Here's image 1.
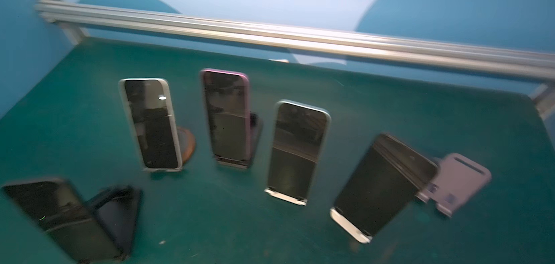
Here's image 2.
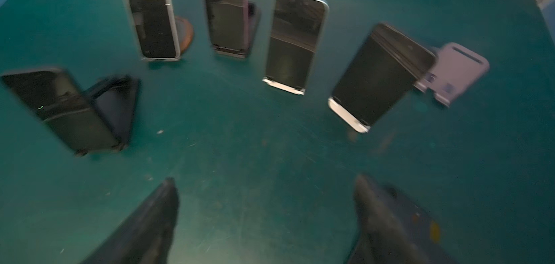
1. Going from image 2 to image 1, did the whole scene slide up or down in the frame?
down
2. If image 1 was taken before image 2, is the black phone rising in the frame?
yes
